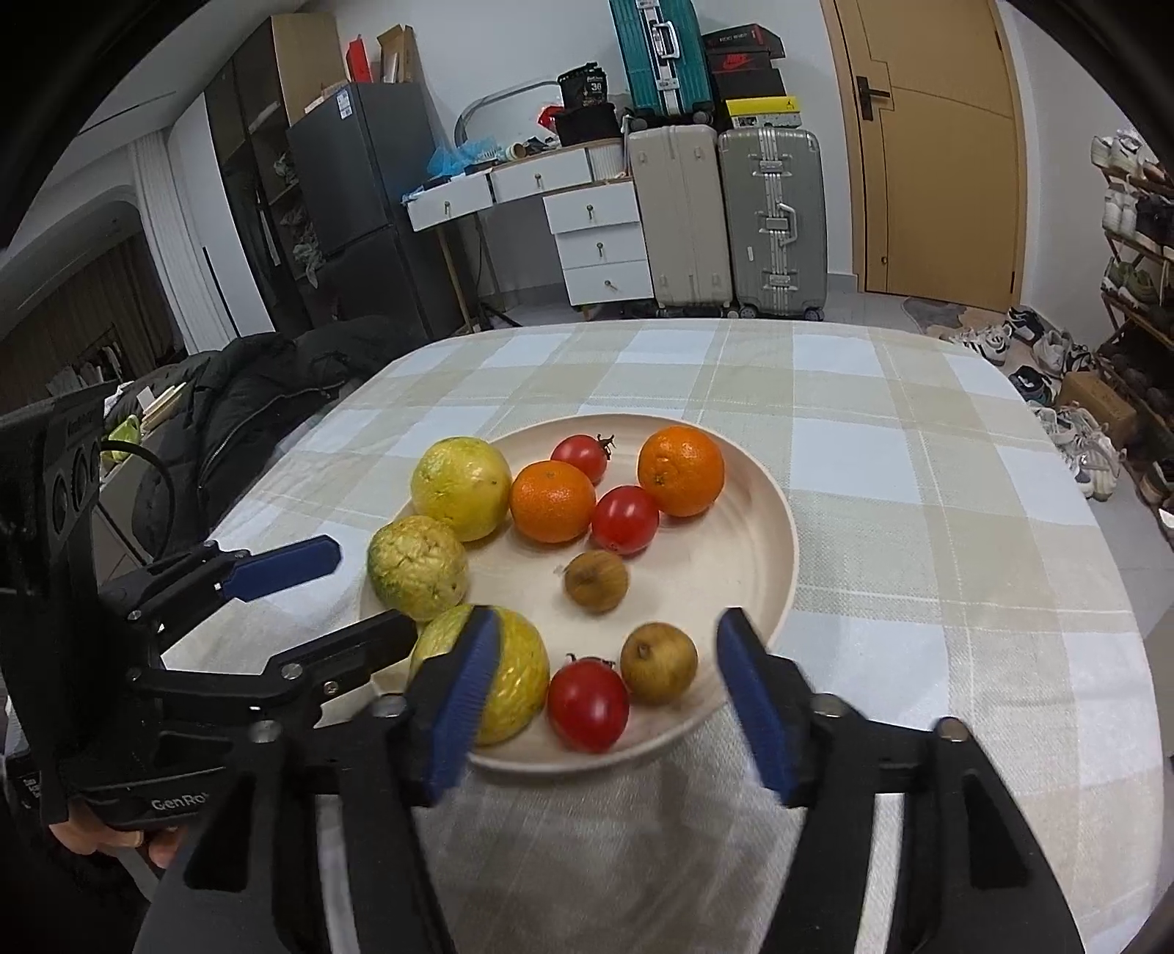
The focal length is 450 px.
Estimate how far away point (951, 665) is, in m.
0.13
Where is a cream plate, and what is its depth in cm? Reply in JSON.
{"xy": [735, 555], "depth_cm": 19.4}
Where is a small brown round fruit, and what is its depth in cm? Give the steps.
Position in the image: (658, 660)
Edge pixels: (620, 664), (697, 664)
Apparent span = 697 − 620 = 77 px
Physical span ≈ 2.6 cm
Distance from the camera = focal length × physical span / apparent span = 450 × 2.6 / 77 = 15.2 cm
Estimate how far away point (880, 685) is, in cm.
13.8
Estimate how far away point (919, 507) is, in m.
0.20
